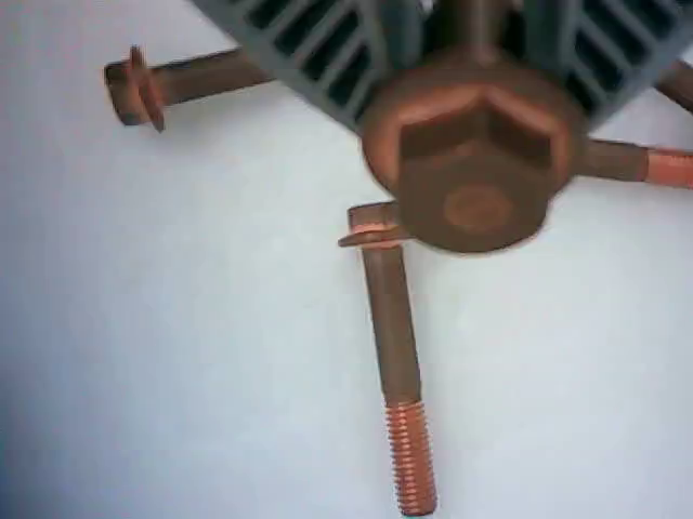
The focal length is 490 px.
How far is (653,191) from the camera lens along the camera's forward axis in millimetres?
249

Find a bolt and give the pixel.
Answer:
(476, 162)

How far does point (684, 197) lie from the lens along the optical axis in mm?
248
